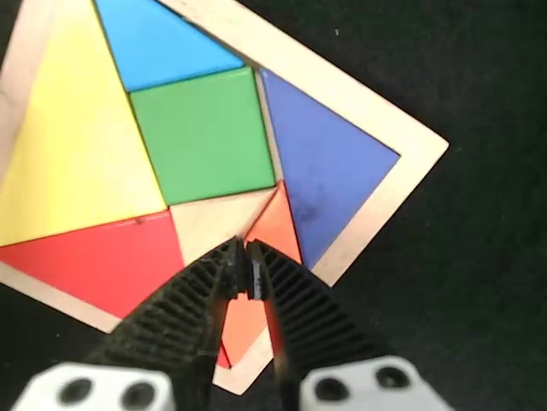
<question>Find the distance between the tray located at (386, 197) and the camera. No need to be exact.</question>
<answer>About 0.12 meters</answer>
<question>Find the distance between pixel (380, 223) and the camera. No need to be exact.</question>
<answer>About 0.13 meters</answer>
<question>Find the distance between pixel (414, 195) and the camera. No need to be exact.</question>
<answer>About 0.13 meters</answer>
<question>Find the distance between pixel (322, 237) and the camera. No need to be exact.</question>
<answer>About 0.13 meters</answer>
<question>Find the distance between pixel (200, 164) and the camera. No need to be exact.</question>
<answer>About 0.12 meters</answer>
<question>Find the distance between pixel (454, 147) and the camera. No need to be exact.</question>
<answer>About 0.12 meters</answer>
